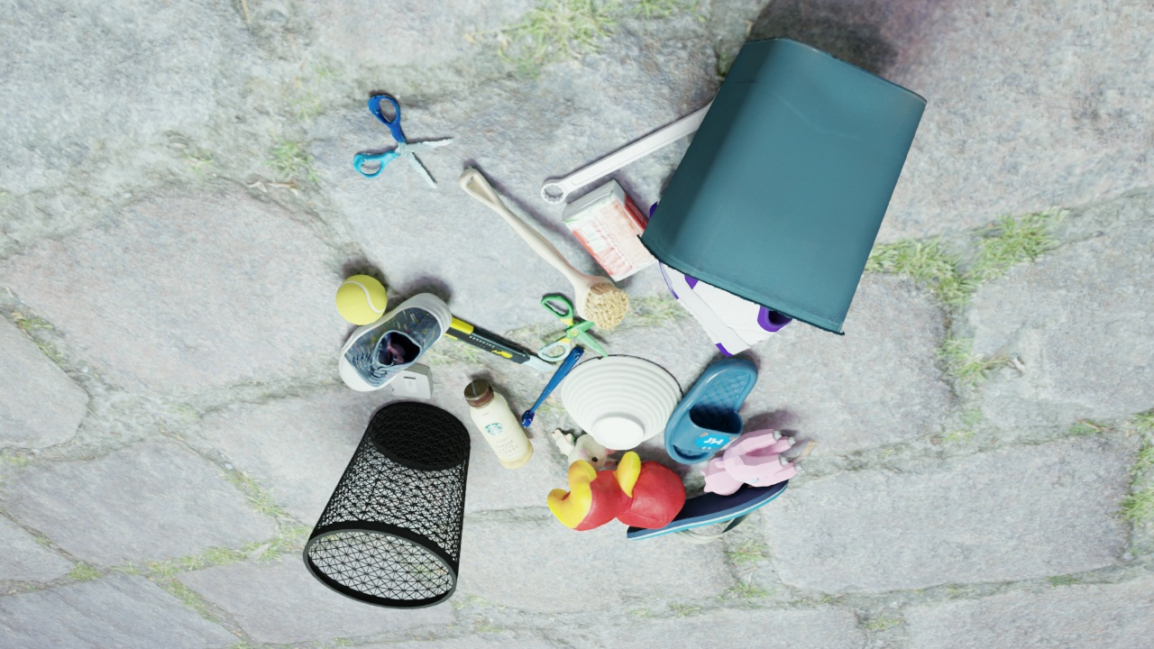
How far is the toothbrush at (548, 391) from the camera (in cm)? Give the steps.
Edges: (581, 347), (522, 425)
True size parallel to the image plane ≈ 14.3 cm
Apparent size = √((581 − 522)² + (425 − 347)²) = 98 px
Focal length ≈ 830 px
Distance from the camera = focal length × true size / apparent size = 830 × 14.3 / 98 = 121.1 cm
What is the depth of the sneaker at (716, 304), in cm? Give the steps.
Edges: (658, 264), (792, 320)
True size parallel to the image plane ≈ 17.0 cm
Apparent size = √((792 − 658)² + (320 − 264)²) = 145 px
Distance from the camera = focal length × true size / apparent size = 830 × 17.0 / 145 = 97.3 cm
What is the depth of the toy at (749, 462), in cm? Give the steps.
Edges: (704, 488), (797, 468)
True size parallel to the image plane ≈ 14.1 cm
Apparent size = √((797 − 704)² + (488 − 468)²) = 95 px
Distance from the camera = focal length × true size / apparent size = 830 × 14.1 / 95 = 123.2 cm
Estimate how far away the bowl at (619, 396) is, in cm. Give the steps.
Edges: (559, 393), (682, 393)
True size parallel to the image plane ≈ 17.6 cm
Apparent size = 682 − 559 = 123 px
Distance from the camera = focal length × true size / apparent size = 830 × 17.6 / 123 = 118.8 cm
